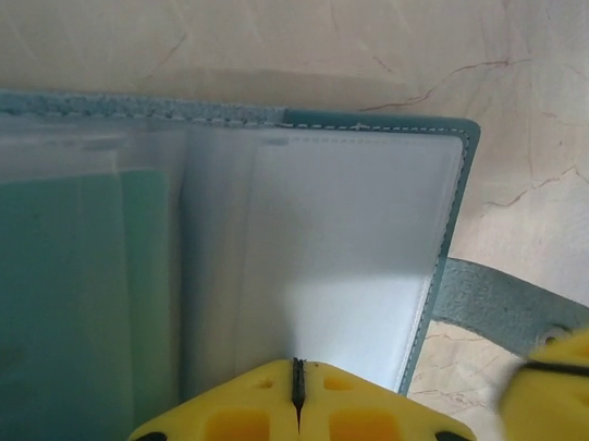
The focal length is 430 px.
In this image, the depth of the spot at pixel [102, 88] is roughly 0.063 m.
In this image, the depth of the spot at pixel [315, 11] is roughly 0.080 m.
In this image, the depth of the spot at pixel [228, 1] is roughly 0.070 m.
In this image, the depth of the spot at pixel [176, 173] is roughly 0.066 m.
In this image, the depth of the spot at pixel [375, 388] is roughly 0.075 m.
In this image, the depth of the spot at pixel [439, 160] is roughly 0.104 m.
